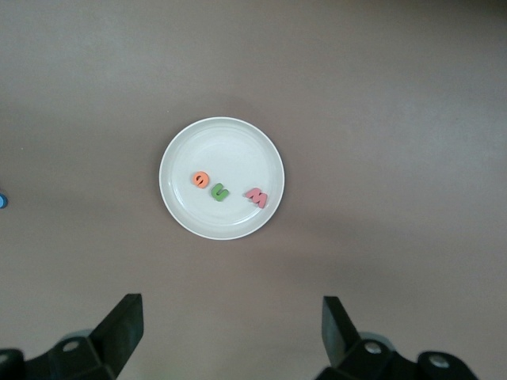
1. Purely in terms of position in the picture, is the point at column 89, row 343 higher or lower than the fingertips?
lower
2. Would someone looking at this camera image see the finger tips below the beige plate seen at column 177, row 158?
yes
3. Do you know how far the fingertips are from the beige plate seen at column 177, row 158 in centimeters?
36.4 centimetres
